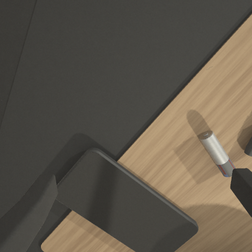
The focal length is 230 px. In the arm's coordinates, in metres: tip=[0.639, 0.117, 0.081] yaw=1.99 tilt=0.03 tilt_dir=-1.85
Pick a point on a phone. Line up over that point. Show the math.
Phone: at (124, 205)
Where the gripper would land: (138, 129)
Error right in the picture ≈ -0.017 m
Error up in the picture ≈ -0.083 m
Picture right, in the arm's axes = (cos(yaw), sin(yaw)) = (cos(1.99), sin(1.99)) = (-0.407, 0.913)
Picture up, in the arm's axes = (-sin(yaw), cos(yaw)) = (-0.913, -0.407)
Move = error right · picture right + error up · picture up = -0.017 · (-0.407, 0.913) + (-0.083) · (-0.913, -0.407) = (0.083, 0.018) m
New position = tip + move = (0.639, 0.117) + (0.083, 0.018) = (0.722, 0.135) m
Distance to move = √(0.083² + 0.018²) = 0.085 m
Lined up before moving (within 0.02 m)? 0.085 ≥ 0.02, so no
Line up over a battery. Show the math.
Battery: at (217, 153)
Where the gripper would land: (138, 129)
Error right in the picture ≈ 0.074 m
Error up in the picture ≈ -0.020 m
Picture right, in the arm's axes = (cos(yaw), sin(yaw)) = (cos(1.99), sin(1.99)) = (-0.407, 0.913)
Picture up, in the arm's axes = (-sin(yaw), cos(yaw)) = (-0.913, -0.407)
Move = error right · picture right + error up · picture up = 0.074 · (-0.407, 0.913) + (-0.020) · (-0.913, -0.407) = (-0.012, 0.076) m
New position = tip + move = (0.639, 0.117) + (-0.012, 0.076) = (0.627, 0.193) m
Distance to move = √((-0.012)² + 0.076²) = 0.077 m
Lined up before moving (within 0.02 m)? 0.077 ≥ 0.02, so no
